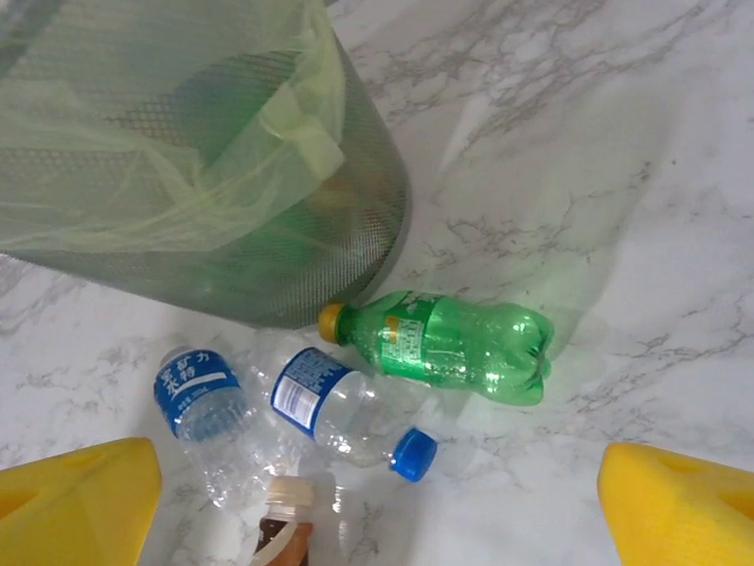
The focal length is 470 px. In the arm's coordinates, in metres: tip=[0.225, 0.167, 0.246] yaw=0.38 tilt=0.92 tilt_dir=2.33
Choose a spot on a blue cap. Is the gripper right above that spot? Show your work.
Blue cap: pixel (415, 453)
Going straight down, the gripper lands at: (546, 475)
Error right in the picture ~ -0.071 m
Error up in the picture ~ 0.012 m
Picture right, in the arm's axes = (cos(yaw), sin(yaw)) = (cos(0.38), sin(0.38)) = (0.929, 0.371)
Picture up, in the arm's axes = (-sin(yaw), cos(yaw)) = (-0.371, 0.929)
Move = error right * picture right + error up * picture up = -0.071 * (0.929, 0.371) + 0.012 * (-0.371, 0.929) = (-0.070, -0.015) m
Target = tip + move = (0.225, 0.167) + (-0.070, -0.015) = (0.155, 0.152) m
Distance to move = sqrt((-0.070)**2 + (-0.015)**2) = 0.072 m
Lined up (within 0.02 m)? 0.072 >= 0.02, so no
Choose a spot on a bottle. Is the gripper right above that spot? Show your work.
Bottle: pixel (441, 341)
Going straight down, the gripper lands at: (546, 475)
Error right in the picture ~ -0.043 m
Error up in the picture ~ 0.075 m
Picture right, in the arm's axes = (cos(yaw), sin(yaw)) = (cos(0.38), sin(0.38)) = (0.929, 0.371)
Picture up, in the arm's axes = (-sin(yaw), cos(yaw)) = (-0.371, 0.929)
Move = error right * picture right + error up * picture up = -0.043 * (0.929, 0.371) + 0.075 * (-0.371, 0.929) = (-0.068, 0.054) m
Target = tip + move = (0.225, 0.167) + (-0.068, 0.054) = (0.157, 0.221) m
Distance to move = sqrt((-0.068)**2 + 0.054**2) = 0.087 m
Lined up (within 0.02 m)? 0.087 >= 0.02, so no
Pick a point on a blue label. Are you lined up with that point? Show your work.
Blue label: pixel (310, 376)
Going straight down, the gripper lands at: (546, 475)
Error right in the picture ~ -0.138 m
Error up in the picture ~ 0.063 m
Picture right, in the arm's axes = (cos(yaw), sin(yaw)) = (cos(0.38), sin(0.38)) = (0.929, 0.371)
Picture up, in the arm's axes = (-sin(yaw), cos(yaw)) = (-0.371, 0.929)
Move = error right * picture right + error up * picture up = -0.138 * (0.929, 0.371) + 0.063 * (-0.371, 0.929) = (-0.152, 0.007) m
Target = tip + move = (0.225, 0.167) + (-0.152, 0.007) = (0.073, 0.174) m
Distance to move = sqrt((-0.152)**2 + 0.007**2) = 0.152 m
Lined up (within 0.02 m)? 0.152 >= 0.02, so no
